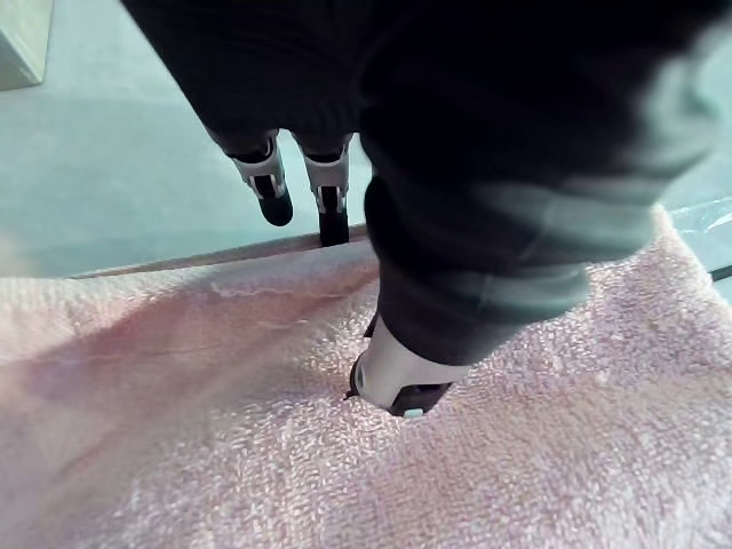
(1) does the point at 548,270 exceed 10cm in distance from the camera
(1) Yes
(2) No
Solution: 2
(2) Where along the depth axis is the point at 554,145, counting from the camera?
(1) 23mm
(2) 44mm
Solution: 2
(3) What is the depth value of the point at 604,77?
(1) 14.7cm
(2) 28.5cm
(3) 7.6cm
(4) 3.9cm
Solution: 4
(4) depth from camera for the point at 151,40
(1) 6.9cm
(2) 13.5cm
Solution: 1
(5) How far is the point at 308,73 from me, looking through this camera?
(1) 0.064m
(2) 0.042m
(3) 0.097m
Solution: 1
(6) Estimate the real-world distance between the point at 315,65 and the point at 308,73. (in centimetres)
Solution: 0.3cm.
